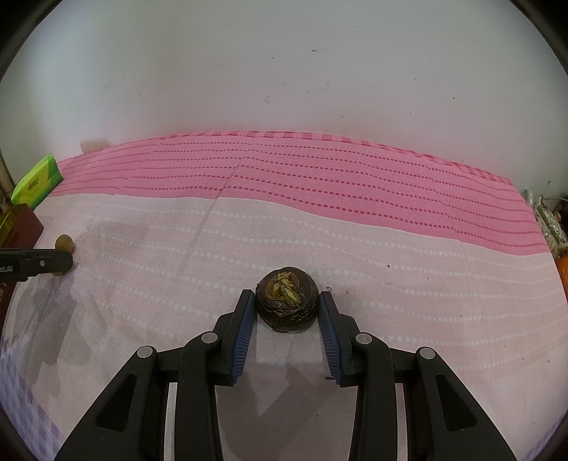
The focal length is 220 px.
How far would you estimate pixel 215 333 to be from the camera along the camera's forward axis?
0.257 ft

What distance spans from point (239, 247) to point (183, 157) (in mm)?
169

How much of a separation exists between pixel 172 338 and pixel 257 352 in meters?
0.052

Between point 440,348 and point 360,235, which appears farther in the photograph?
point 360,235

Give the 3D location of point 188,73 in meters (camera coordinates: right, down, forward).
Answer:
(-0.133, -0.233, 0.217)

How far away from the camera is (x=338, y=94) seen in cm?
22.7

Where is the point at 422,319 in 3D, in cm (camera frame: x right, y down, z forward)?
(9.2, 5.3, 11.7)

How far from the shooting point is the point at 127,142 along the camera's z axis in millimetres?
299

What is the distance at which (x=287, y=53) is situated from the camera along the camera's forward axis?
19.4 cm

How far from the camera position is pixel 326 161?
22.5 centimetres

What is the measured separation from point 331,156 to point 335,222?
10.2cm

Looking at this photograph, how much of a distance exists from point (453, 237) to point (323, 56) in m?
0.247

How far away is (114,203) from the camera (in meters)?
0.191

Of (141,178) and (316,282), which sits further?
(141,178)

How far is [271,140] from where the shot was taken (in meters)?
0.257

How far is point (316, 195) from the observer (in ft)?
0.625

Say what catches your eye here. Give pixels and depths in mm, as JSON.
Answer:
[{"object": "dark brown wrinkled fruit", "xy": [287, 305], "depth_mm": 107}]

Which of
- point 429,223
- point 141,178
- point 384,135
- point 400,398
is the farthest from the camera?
point 384,135
